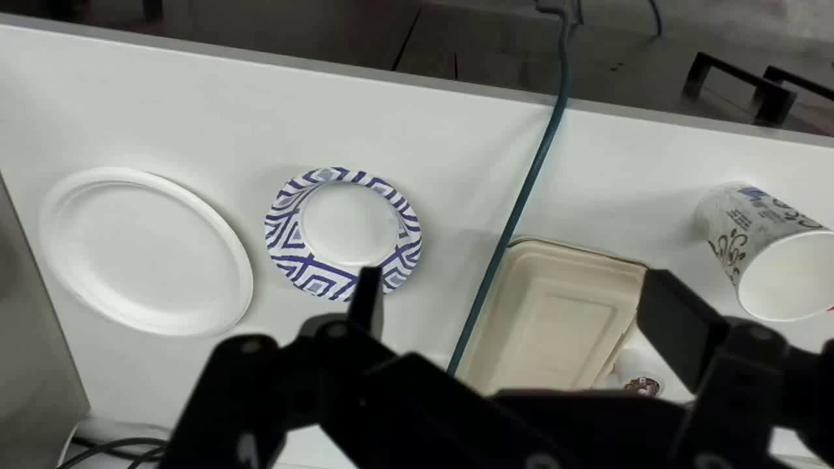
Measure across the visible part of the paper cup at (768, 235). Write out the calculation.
Actual span ≈ 12.6 cm
Endpoints: (741, 183), (811, 314)
Apparent span = √((811 - 741)² + (314 - 183)²) = 149 px
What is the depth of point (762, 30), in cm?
130.7
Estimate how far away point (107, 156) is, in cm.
47.0
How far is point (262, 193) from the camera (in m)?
0.48
